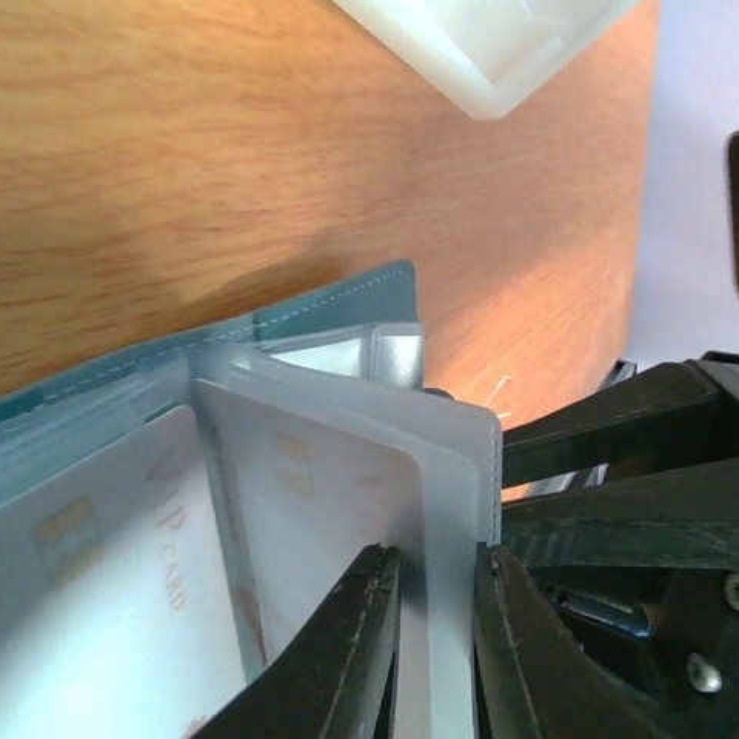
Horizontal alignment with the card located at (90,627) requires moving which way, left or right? left
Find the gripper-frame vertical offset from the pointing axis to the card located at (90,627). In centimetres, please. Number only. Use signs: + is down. +0.8
